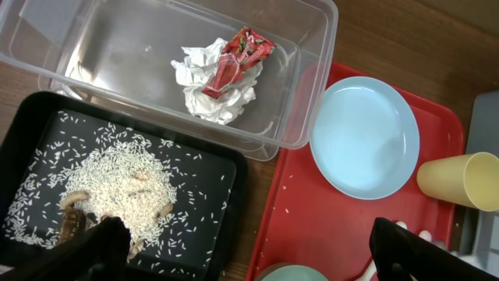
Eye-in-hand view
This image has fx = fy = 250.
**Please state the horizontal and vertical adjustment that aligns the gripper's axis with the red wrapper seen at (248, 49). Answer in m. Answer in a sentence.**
The sideways and vertical offset from the gripper's axis to the red wrapper seen at (248, 49) is 0.003 m left and 0.033 m up.

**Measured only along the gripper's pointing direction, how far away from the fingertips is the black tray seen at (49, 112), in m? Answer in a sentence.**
The remaining forward travel before the fingers are even with the black tray seen at (49, 112) is 0.222 m.

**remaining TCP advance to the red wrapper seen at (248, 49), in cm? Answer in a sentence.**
Moving straight along its axis, the tool tip reaches the level of the red wrapper seen at (248, 49) after 29.4 cm.

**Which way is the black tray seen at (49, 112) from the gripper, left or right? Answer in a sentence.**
Compared with the jaws, the black tray seen at (49, 112) is off to the left.

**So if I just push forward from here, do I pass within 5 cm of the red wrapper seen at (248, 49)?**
yes

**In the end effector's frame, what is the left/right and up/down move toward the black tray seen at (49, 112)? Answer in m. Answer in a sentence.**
To center the black tray seen at (49, 112) on the tool axis, the gripper moves 0.248 m left and 0.033 m down.

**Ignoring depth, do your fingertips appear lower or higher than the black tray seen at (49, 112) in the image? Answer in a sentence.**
The fingertips are lower in the image.

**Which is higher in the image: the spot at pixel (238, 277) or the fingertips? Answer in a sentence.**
The fingertips are higher in the image.

